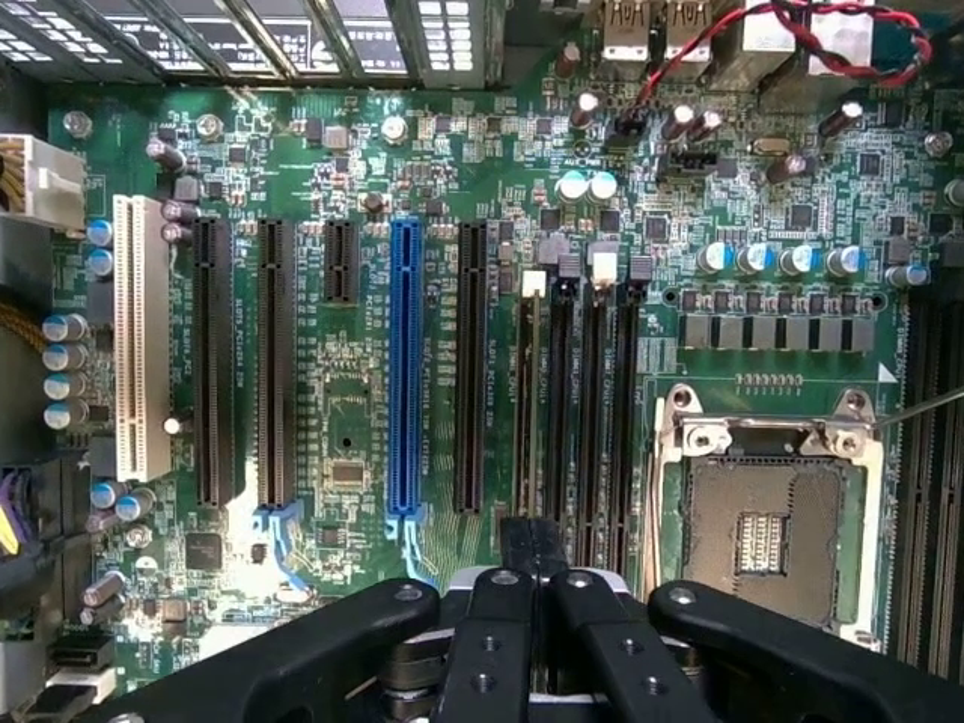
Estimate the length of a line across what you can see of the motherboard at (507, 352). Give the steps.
Real size ≈ 26.8 cm
Edge pixels: (55, 377), (907, 331)
Size in pixels = sqrt((907 - 55)^2 + (377 - 331)^2) = 853 px
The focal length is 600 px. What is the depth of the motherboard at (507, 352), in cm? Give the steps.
Depth = focal length * real size / size in pixels = 600 * 26.8 / 853 = 18.9 cm
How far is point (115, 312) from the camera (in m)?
0.173
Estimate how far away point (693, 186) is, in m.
0.185
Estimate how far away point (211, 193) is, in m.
0.184
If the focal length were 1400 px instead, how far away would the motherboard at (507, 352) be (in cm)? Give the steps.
Depth = focal length * real size / size in pixels = 1400 * 26.8 / 853 = 44.0 cm
